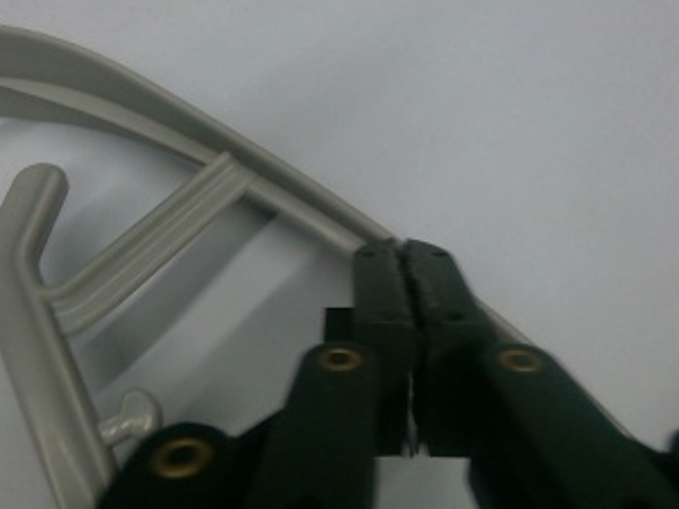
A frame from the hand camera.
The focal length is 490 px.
Looking at this photo, what's the depth of the point at (x=422, y=315)? 8 cm
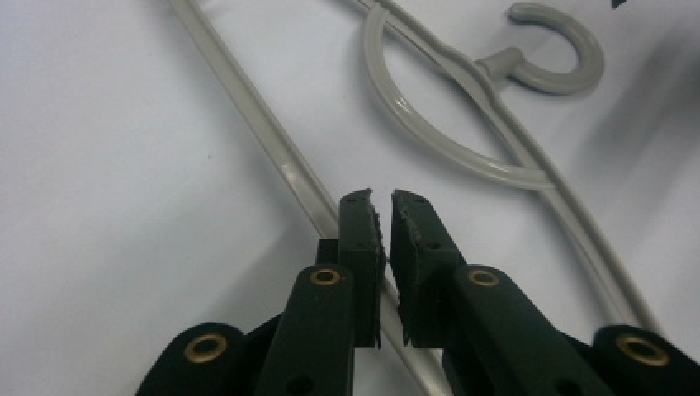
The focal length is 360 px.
Looking at this photo, what's the depth of the point at (x=605, y=50)? 20 cm
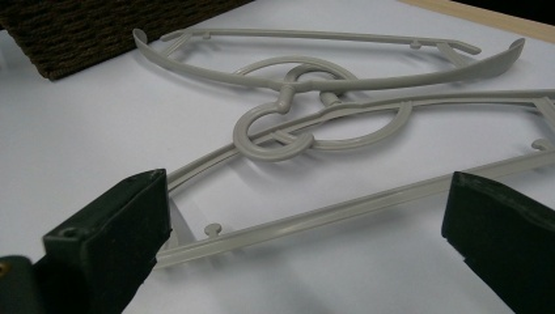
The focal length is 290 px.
Looking at this photo, what's the depth of the point at (x=232, y=217)? 20 cm
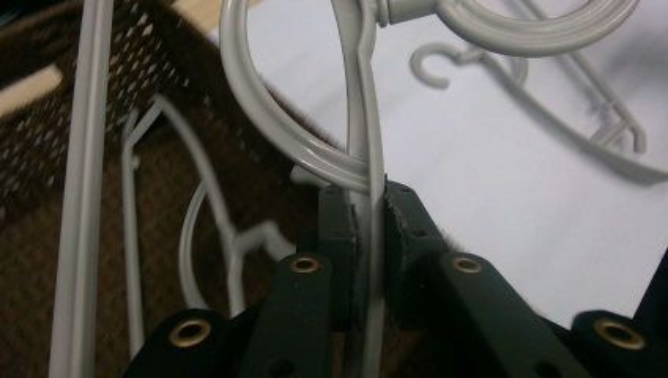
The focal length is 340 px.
Looking at this photo, what's the depth of the point at (x=619, y=33)? 44 cm
